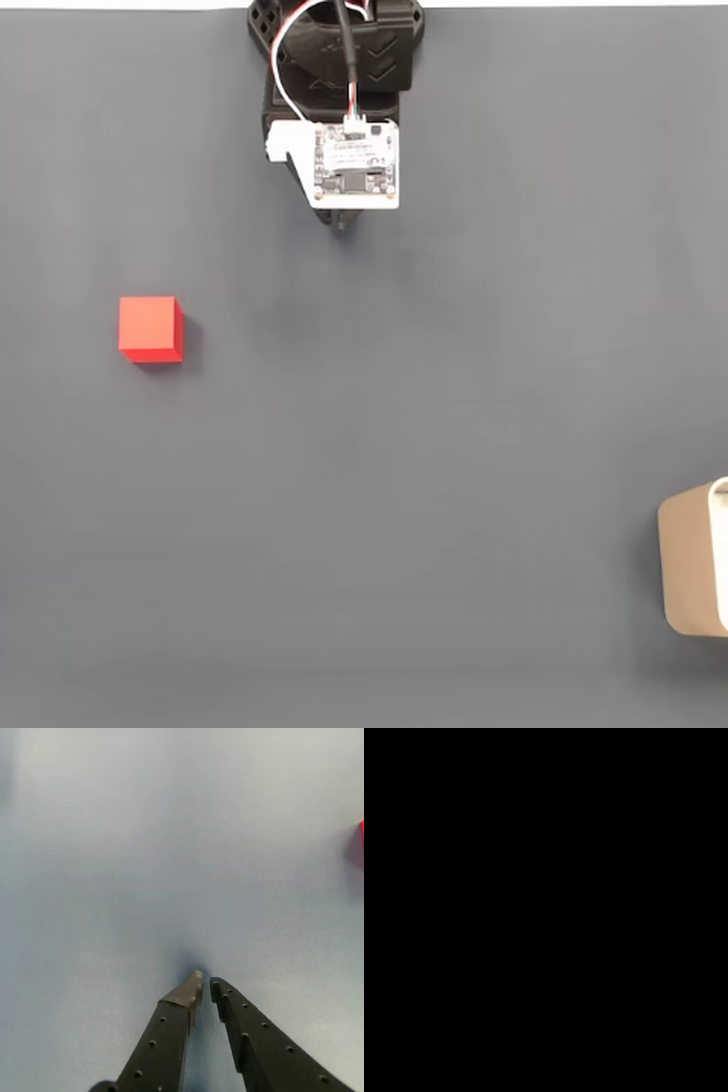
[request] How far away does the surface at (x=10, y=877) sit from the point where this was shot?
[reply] 5.9 inches.
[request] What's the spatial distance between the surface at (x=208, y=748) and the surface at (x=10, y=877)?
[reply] 6.8 inches.
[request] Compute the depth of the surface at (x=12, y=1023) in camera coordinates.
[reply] 5.4 inches.
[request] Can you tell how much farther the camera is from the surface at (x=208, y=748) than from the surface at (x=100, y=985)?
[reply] 0.9 inches.
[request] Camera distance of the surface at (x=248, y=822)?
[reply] 6.1 inches.
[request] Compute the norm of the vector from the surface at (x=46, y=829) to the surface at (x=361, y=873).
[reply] 8.7 inches.
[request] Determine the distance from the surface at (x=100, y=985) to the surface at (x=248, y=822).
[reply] 5.9 inches.
